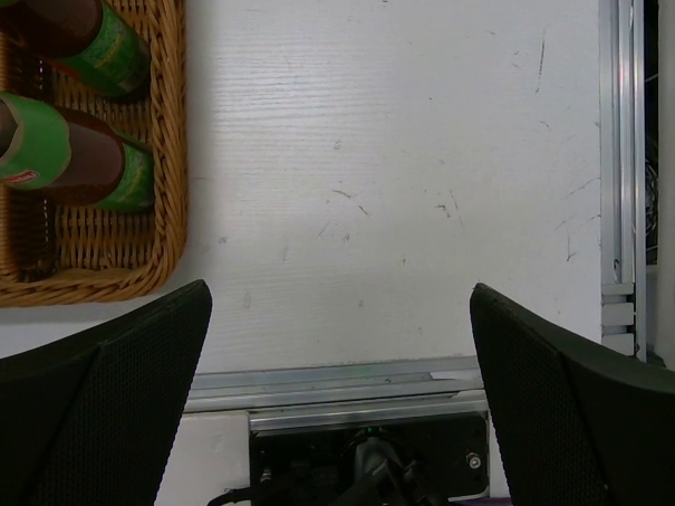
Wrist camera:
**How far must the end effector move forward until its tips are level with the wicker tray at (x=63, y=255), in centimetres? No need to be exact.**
12 centimetres

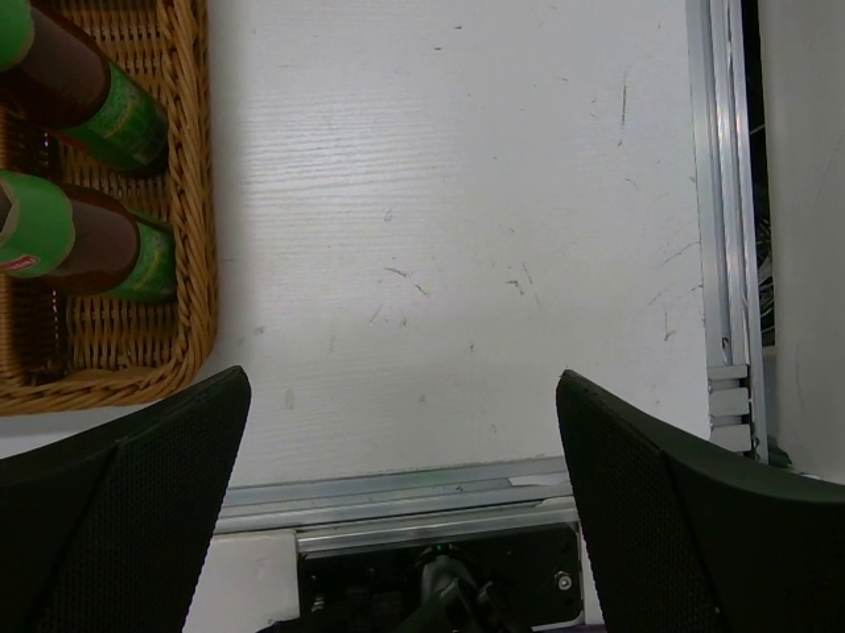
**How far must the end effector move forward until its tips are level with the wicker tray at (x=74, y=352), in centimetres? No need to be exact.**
11 centimetres

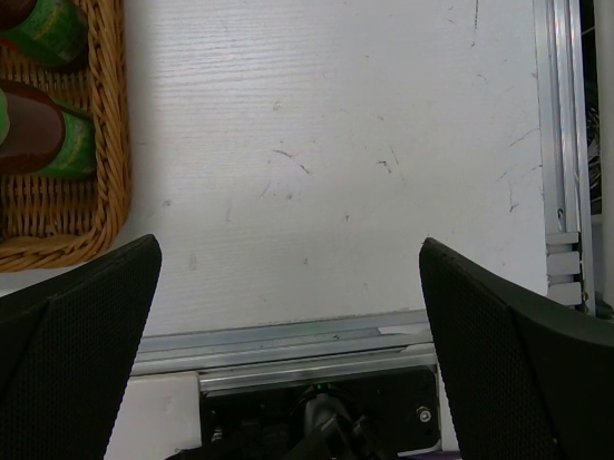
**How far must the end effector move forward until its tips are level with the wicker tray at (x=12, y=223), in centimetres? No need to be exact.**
11 centimetres

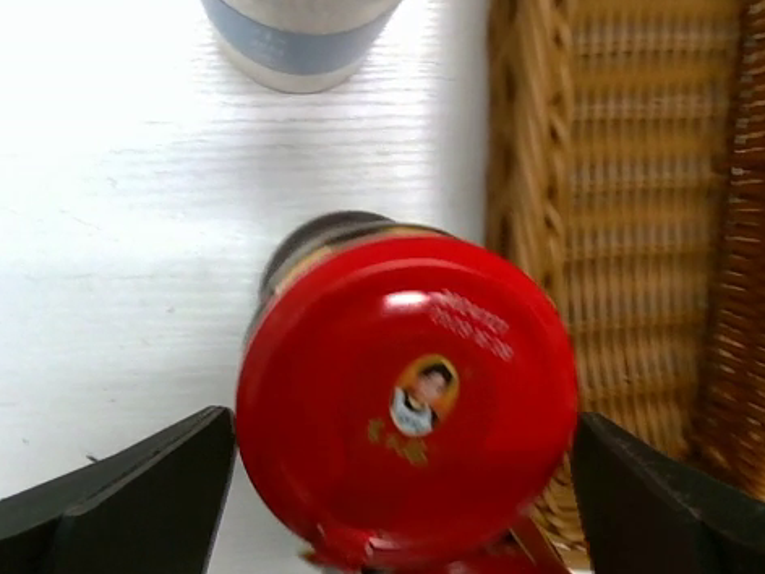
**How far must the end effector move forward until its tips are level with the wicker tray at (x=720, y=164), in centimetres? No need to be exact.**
14 centimetres

